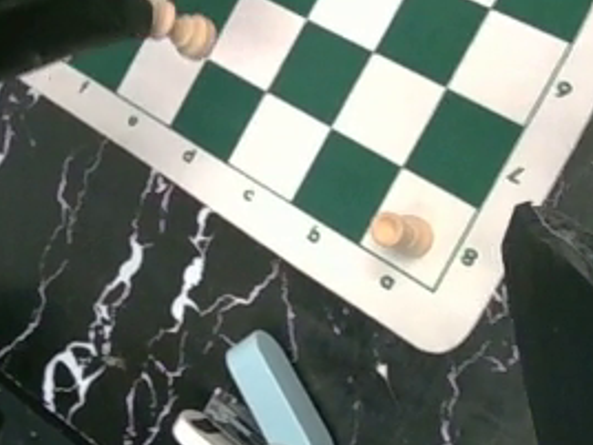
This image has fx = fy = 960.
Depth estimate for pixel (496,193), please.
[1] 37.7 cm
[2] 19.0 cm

1

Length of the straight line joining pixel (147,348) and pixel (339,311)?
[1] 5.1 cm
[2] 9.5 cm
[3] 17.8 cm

2

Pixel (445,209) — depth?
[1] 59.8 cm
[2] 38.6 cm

2

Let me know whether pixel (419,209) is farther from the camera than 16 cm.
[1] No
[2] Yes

2

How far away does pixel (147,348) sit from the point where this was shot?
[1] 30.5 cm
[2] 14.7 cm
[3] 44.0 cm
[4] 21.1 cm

3

